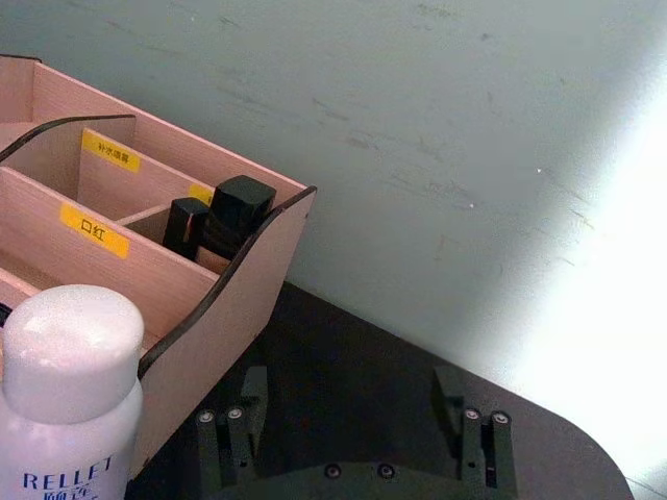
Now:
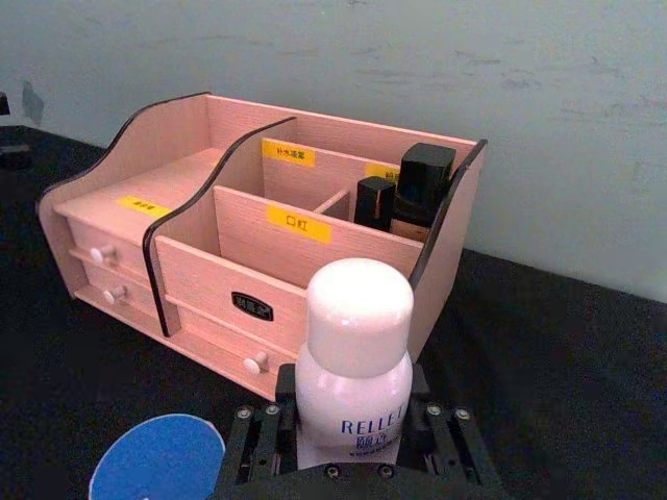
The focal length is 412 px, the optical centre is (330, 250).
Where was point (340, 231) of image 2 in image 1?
[137, 248]
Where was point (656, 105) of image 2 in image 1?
[460, 192]
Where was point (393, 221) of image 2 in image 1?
[200, 248]
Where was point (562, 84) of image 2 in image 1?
[395, 154]
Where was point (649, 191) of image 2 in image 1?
[448, 262]
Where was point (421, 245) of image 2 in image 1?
[217, 279]
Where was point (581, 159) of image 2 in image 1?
[401, 223]
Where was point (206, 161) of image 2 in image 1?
[17, 136]
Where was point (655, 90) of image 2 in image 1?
[461, 179]
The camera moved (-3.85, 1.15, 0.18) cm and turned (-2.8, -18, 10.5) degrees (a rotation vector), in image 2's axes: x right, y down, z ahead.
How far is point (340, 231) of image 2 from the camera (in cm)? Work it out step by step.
Same point in image 1: (137, 248)
Lens distortion: small
Corrected for the turn = (137, 248) rotated by (2.8, 18, -10.5) degrees = (279, 250)
Disparity in x = 279 − 340 = -61 px
Pixels from centre = 279 − 330 = -51 px
Depth = (focal length × move right − pixels from centre × move ahead) / disparity = (412 × (-3.85) − (-51) × 0.18) / (-61) = (-1586.2 − (-9.18)) / (-61) = -1577.02 / (-61) = 25.9 cm
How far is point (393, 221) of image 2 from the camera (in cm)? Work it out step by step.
Same point in image 1: (200, 248)
Lens distortion: small
Corrected for the turn = (200, 248) rotated by (2.8, 18, -10.5) degrees = (333, 239)
Disparity in x = 333 − 393 = -60 px
Pixels from centre = 333 − 330 = 3 px
Depth = (focal length × move right − pixels from centre × move ahead) / disparity = (412 × (-3.85) − 3 × 0.18) / (-60) = (-1586.2 − 0.54) / (-60) = -1586.74 / (-60) = 26.4 cm
